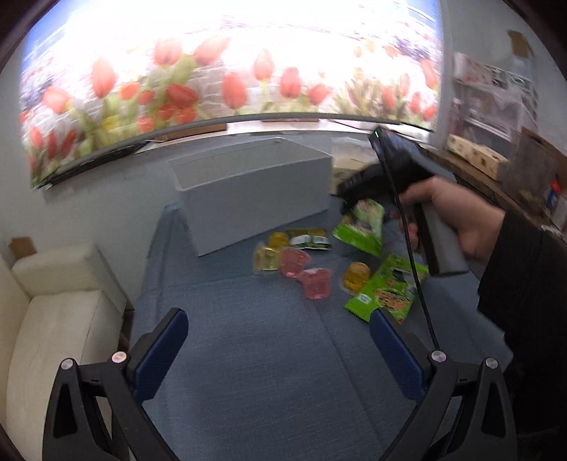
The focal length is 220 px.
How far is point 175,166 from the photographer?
428 mm

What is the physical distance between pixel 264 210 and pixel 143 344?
0.318 meters

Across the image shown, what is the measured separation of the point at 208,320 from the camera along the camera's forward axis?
0.247 metres

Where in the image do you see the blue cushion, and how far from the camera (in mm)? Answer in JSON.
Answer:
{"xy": [248, 356], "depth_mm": 211}

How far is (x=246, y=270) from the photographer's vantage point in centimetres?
32.1

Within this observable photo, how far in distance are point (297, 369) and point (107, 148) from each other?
0.637 meters

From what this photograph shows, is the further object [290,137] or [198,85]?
[290,137]

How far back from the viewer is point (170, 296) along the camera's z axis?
27.4 cm

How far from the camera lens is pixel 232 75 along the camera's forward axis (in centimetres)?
43.3

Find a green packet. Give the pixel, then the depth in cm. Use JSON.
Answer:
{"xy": [386, 288], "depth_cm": 27.2}

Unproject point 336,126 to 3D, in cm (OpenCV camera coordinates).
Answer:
(17.4, -34.3, 65.5)

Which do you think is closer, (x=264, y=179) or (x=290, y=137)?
(x=264, y=179)

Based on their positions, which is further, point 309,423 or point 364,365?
point 364,365

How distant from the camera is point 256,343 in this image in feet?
0.738

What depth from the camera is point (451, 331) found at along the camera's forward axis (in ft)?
0.709

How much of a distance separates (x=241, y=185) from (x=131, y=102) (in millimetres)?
411

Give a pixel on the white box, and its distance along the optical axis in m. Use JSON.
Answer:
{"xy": [256, 198], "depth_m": 0.352}

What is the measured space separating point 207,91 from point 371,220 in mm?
471

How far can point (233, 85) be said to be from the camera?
44.8 cm

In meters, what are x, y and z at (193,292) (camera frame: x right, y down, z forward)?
(-0.126, 0.085, 0.283)
